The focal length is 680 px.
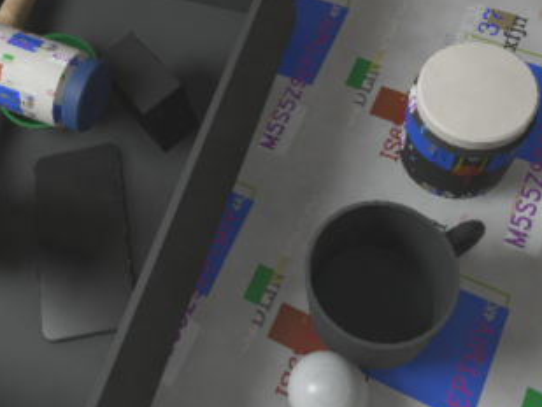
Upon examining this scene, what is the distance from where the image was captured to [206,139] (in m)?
0.446

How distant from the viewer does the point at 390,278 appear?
20.60 inches

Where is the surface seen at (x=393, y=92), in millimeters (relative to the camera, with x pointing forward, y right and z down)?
(578, 102, -94)

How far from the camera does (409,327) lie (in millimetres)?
511

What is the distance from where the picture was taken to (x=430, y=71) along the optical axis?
1.528 feet

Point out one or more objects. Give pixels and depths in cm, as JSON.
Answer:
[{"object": "jar", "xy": [13, 69], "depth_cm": 47.0}, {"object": "mug", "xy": [383, 281], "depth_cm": 52.3}, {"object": "ball", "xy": [327, 392], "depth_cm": 45.3}]

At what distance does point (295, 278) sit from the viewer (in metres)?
0.532

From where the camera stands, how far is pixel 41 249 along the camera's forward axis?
0.542 metres

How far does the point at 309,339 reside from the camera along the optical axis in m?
0.516

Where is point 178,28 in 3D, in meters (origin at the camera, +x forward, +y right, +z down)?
(0.613, -0.085, -0.161)

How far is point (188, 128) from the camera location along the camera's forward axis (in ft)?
1.863
